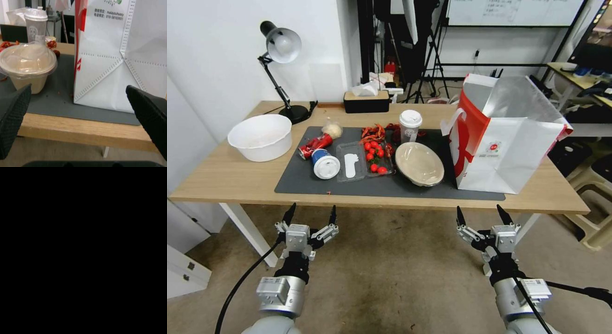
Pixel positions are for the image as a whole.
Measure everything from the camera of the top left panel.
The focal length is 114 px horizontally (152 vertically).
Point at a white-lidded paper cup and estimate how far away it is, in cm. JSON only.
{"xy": [36, 24], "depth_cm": 42.2}
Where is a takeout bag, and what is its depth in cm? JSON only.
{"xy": [125, 51], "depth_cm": 23.7}
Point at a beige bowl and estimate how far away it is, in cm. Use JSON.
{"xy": [27, 65], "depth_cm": 27.8}
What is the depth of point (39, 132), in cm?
23.1
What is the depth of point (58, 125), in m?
0.234
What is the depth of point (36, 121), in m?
0.238
